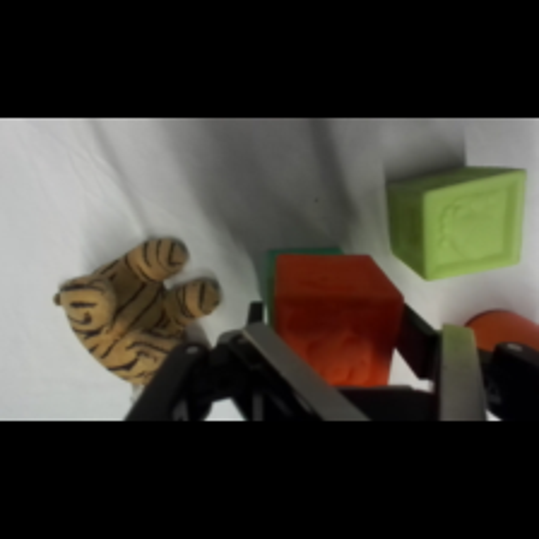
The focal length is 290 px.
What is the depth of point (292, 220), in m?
0.211
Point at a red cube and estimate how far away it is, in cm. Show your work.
Location: (340, 316)
Opposite edges: (275, 321), (400, 321)
Apparent size = 400 − 275 = 125 px
Real size ≈ 5.2 cm
Distance from the camera = focal length × real size ÷ apparent size = 290 × 5.2 ÷ 125 = 12.1 cm
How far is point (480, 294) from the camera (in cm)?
23.0
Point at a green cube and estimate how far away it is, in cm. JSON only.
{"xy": [463, 222], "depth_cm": 16.4}
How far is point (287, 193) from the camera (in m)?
0.205
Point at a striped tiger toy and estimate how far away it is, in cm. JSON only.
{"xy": [123, 316], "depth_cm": 18.5}
